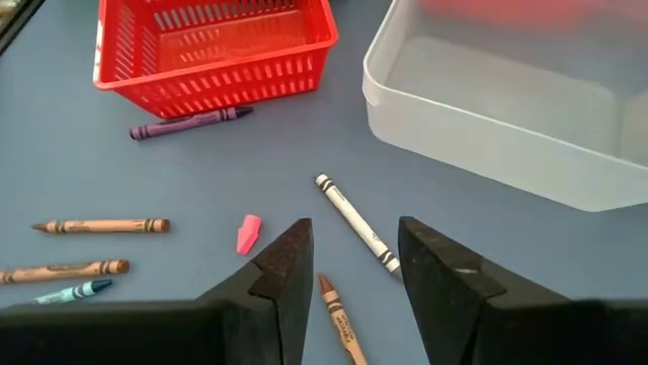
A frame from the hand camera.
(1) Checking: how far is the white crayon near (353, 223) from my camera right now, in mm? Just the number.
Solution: 211
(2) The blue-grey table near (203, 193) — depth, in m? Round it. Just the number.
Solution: 0.23
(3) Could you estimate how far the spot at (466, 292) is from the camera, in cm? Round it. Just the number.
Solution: 6
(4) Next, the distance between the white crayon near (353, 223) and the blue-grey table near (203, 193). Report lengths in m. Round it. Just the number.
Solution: 0.11
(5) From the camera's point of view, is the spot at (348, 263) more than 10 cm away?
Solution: yes
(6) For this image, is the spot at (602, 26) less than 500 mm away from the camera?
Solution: yes
